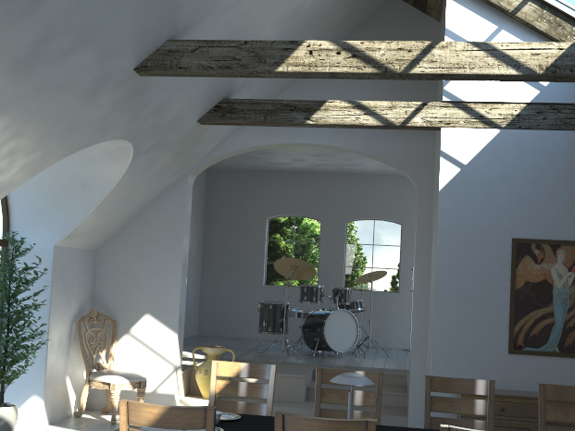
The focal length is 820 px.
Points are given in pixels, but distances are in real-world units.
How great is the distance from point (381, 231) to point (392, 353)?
234 cm

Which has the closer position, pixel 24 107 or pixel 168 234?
pixel 24 107

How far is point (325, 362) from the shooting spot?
11.0m

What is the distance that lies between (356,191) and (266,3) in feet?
25.2

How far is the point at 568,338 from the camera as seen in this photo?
24.3 feet

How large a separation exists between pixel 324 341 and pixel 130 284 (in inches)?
137

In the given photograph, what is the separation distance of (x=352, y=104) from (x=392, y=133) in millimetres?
1310

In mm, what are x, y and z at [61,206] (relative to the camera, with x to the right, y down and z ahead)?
(-2257, -88, 8146)

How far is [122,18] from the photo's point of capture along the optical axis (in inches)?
210

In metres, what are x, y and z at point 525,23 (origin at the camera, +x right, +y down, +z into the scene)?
(2.19, -1.77, 7.62)

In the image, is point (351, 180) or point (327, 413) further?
point (351, 180)

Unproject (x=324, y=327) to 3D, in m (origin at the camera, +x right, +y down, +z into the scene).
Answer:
(0.52, 1.59, 11.61)

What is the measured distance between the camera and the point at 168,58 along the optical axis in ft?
19.8

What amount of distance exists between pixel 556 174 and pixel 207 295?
8.07 meters

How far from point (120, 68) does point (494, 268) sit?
3818 millimetres

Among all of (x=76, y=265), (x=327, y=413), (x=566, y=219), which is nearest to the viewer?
(x=327, y=413)

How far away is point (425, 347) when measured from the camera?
881cm

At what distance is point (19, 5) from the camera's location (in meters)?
4.43

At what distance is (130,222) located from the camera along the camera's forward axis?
368 inches

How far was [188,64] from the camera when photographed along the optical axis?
6019mm

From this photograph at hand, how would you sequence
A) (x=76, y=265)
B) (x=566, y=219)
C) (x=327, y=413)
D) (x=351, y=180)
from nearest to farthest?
(x=327, y=413) → (x=566, y=219) → (x=76, y=265) → (x=351, y=180)

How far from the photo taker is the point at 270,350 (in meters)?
12.1

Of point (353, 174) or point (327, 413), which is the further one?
point (353, 174)
